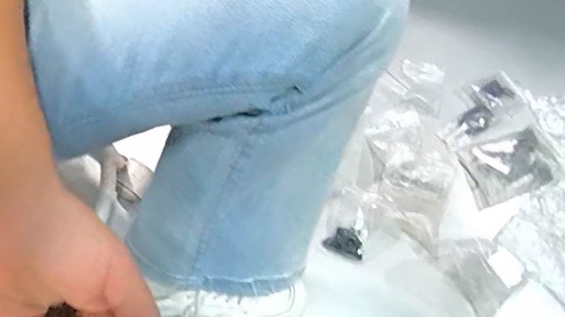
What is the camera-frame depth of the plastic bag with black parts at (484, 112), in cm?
69.1
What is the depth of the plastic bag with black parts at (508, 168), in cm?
65.7
